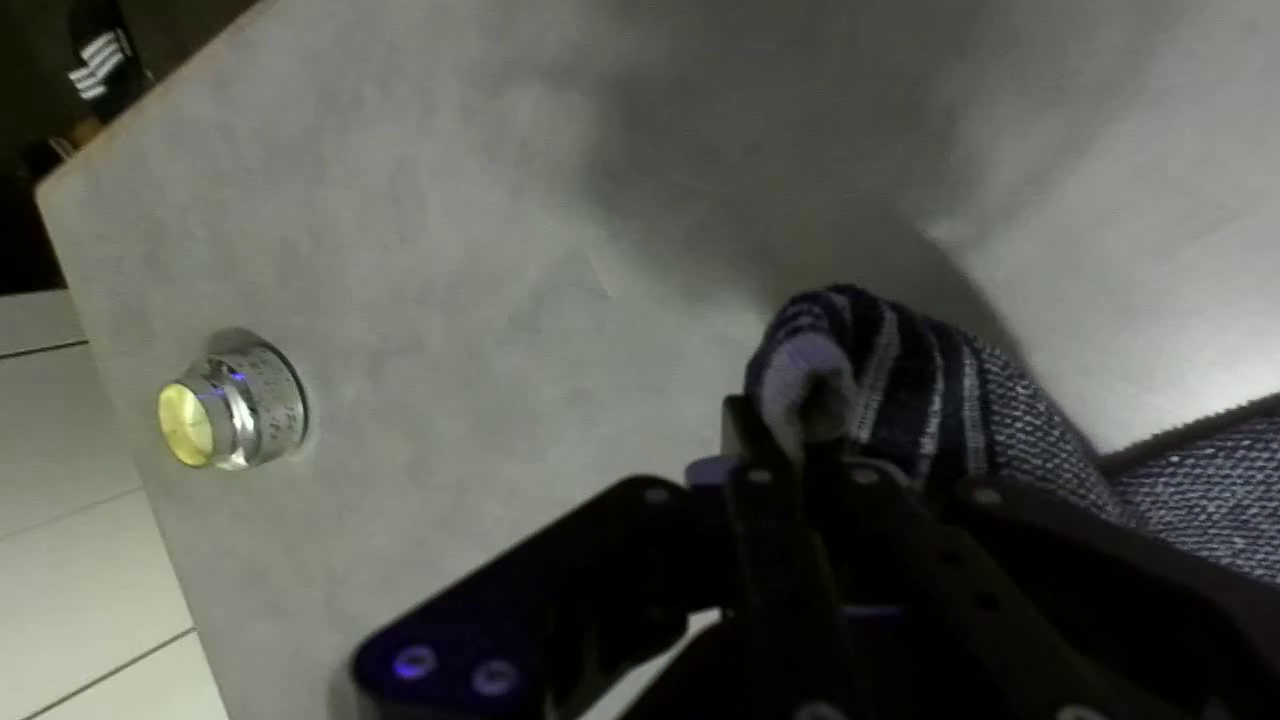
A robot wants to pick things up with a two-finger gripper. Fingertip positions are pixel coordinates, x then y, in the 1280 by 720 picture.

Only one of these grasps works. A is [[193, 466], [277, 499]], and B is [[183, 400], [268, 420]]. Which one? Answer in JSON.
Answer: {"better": "B", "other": "misses"}

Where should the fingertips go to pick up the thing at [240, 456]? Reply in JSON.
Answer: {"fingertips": [[205, 347], [253, 477]]}

